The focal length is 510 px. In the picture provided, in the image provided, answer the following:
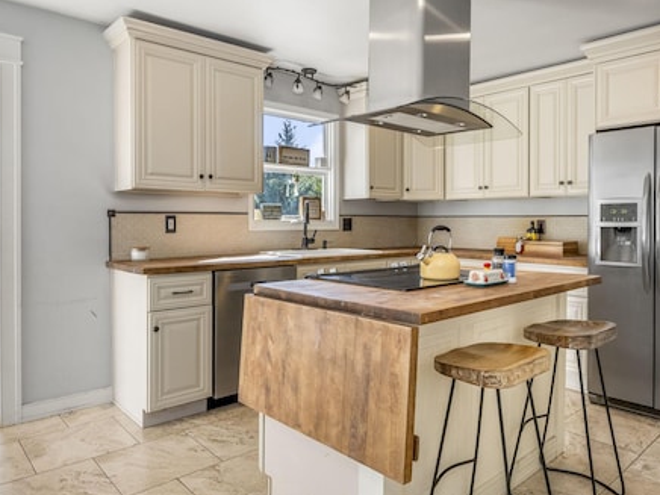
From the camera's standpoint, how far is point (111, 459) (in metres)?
2.67

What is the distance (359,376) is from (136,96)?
2.36 metres

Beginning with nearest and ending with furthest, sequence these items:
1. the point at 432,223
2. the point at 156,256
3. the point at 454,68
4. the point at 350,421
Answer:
1. the point at 350,421
2. the point at 454,68
3. the point at 156,256
4. the point at 432,223

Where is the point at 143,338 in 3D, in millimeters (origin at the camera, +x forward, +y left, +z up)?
(3058, 1083, -525)

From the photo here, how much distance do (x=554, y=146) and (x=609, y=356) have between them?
5.30ft

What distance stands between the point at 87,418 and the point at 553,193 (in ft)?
11.7

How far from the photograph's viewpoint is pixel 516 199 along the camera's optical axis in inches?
171

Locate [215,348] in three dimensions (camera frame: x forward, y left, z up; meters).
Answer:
(3.27, 0.71, -0.63)

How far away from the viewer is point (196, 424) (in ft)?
10.2

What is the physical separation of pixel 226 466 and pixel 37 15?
9.21ft

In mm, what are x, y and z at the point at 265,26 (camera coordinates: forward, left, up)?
(3283, 418, 1452)

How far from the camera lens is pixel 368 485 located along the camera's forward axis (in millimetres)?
1742

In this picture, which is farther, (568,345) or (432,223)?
(432,223)

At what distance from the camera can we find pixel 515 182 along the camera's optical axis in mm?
4060

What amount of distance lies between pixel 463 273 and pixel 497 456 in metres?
0.88

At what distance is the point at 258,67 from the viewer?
3.67 meters

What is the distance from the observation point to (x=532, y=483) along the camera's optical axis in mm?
2348

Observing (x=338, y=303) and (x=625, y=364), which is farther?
(x=625, y=364)

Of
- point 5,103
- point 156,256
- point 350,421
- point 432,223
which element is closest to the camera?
point 350,421

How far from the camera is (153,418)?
3.10 metres

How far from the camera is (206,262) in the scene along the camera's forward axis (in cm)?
319

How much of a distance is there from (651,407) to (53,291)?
3750 millimetres

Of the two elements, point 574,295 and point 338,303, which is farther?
point 574,295
